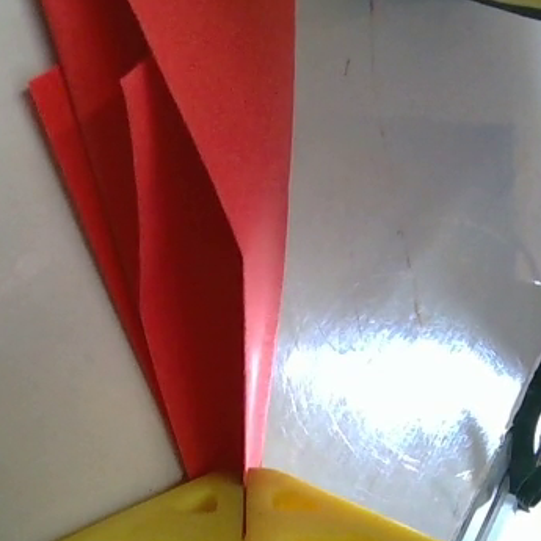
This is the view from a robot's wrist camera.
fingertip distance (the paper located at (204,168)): 52 millimeters
